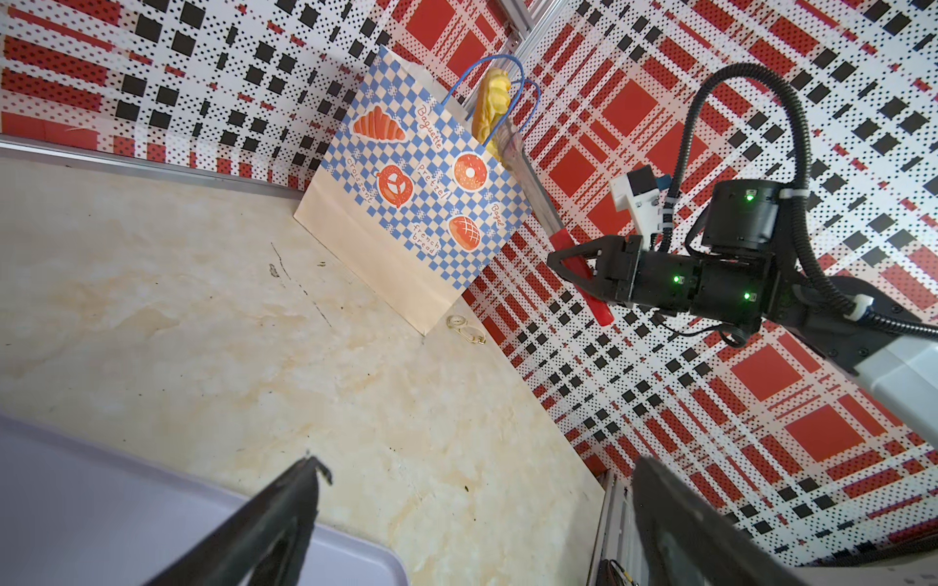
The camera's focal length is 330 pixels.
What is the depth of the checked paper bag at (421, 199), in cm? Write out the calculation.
Physical size: about 27.1 cm
Opposite edges: (340, 128), (491, 260)
Size in the image = sqrt((491 - 340)^2 + (260 - 128)^2) = 201 px
Depth = focal length * physical size / size in the image = 330 * 27.1 / 201 = 44.5 cm
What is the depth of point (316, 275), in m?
0.480
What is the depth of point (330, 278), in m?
0.495
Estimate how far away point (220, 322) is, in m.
0.343
